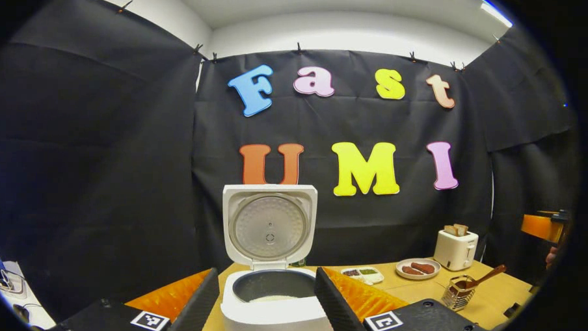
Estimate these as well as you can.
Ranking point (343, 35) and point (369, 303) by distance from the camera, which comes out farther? point (343, 35)
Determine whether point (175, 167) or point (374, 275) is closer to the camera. point (374, 275)
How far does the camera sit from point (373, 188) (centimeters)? 95.9
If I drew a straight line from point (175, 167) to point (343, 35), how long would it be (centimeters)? 157.5
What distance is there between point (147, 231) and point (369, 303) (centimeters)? 85.9
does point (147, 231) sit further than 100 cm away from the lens No
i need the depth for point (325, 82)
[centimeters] 107.1
